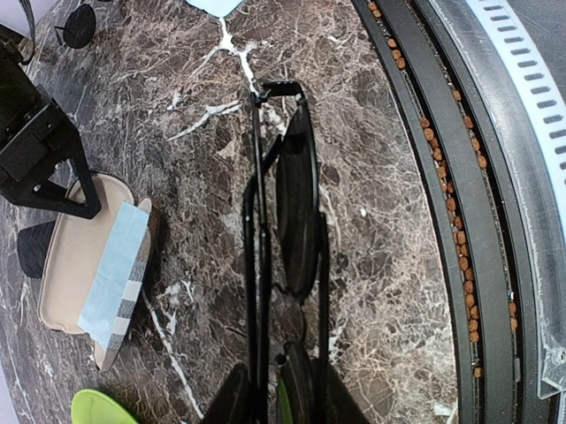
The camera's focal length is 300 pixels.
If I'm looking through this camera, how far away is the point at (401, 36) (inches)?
7.2
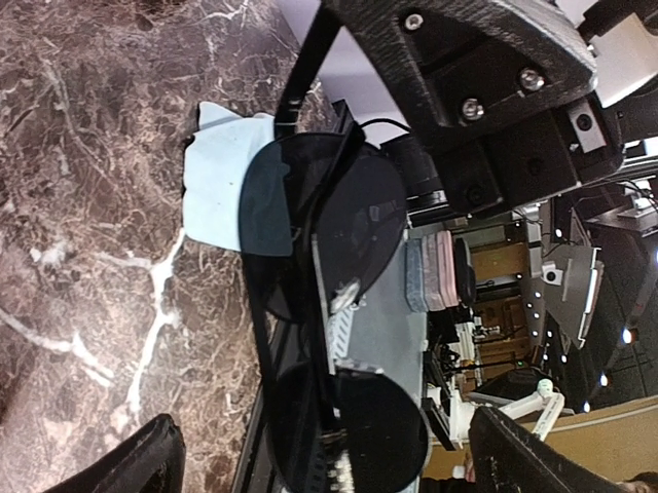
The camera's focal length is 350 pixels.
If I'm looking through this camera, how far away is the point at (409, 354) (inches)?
24.8
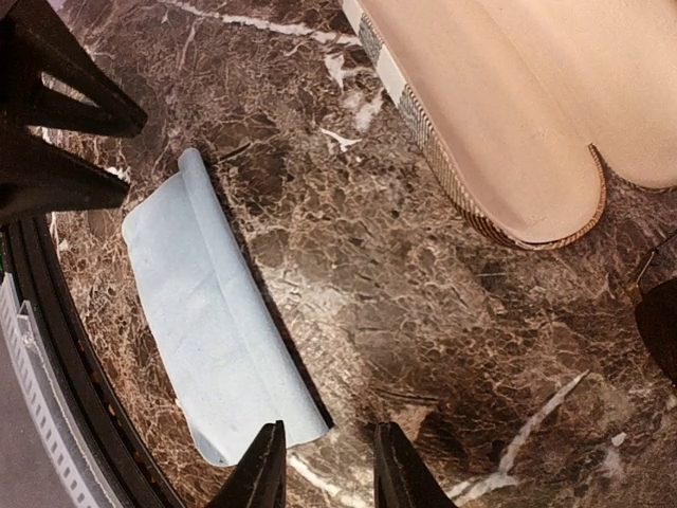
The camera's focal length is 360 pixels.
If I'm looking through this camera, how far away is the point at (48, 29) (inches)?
3.5
